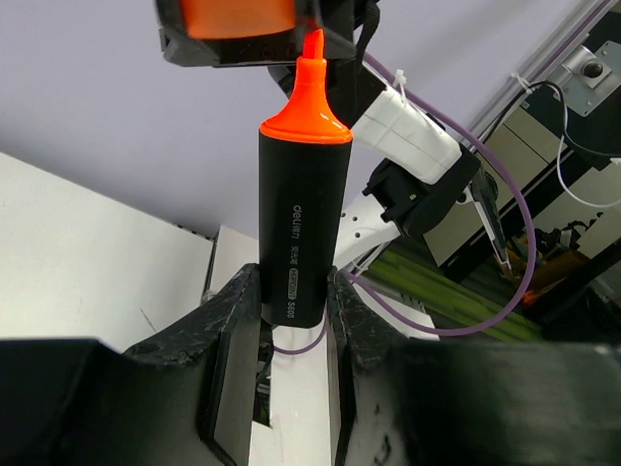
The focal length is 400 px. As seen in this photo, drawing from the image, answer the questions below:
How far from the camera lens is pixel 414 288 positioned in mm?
2973

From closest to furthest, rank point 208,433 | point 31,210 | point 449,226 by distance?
point 208,433, point 31,210, point 449,226

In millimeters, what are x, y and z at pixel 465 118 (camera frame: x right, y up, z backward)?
(273, 203, -701)

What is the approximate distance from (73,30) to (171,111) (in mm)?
175

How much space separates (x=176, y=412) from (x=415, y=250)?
11.771ft

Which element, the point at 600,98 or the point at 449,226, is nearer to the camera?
the point at 600,98

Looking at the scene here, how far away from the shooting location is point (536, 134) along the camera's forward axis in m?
3.007

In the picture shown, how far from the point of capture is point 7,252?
1.758 ft

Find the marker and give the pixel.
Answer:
[302,219]

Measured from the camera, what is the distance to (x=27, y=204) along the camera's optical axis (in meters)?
0.608

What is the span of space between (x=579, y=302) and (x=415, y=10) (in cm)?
397.9

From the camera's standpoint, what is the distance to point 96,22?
0.588 m

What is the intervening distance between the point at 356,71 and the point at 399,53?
0.395 meters

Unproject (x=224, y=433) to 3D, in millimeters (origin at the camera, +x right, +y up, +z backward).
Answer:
(-19, -44, -87)

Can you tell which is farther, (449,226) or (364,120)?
(449,226)

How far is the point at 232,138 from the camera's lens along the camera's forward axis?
714mm

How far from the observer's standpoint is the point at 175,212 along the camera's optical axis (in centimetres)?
79.7

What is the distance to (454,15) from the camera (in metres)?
0.597
